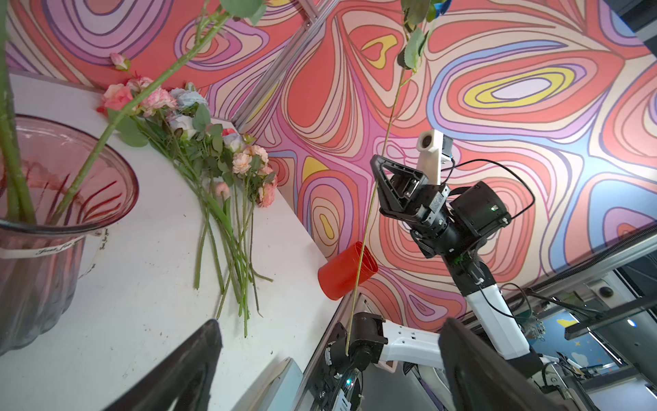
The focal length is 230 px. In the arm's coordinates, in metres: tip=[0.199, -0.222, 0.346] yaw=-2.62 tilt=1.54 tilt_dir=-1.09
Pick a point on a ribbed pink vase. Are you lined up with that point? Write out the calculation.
Ribbed pink vase: at (103, 193)
Where the gripper would land if lowered vertically: below the picture
Gap right in the picture: about -0.133 m
Gap up in the picture: about 0.125 m
Picture right, in the arm's axes = (cos(yaw), sin(yaw)) = (cos(-2.62), sin(-2.62)) = (-0.867, -0.498)
Picture up, in the arm's axes = (-sin(yaw), cos(yaw)) = (0.498, -0.867)
Move = gap right * picture right + gap up * picture up = -0.133 * (-0.867, -0.498) + 0.125 * (0.498, -0.867) = (0.178, -0.042) m
New position = tip + move = (0.199, -0.222) + (0.178, -0.042) = (0.377, -0.264) m
Length of the move = sqrt(0.178^2 + (-0.042)^2) = 0.183 m
Lined up (within 0.02 m)? 0.183 >= 0.02, so no
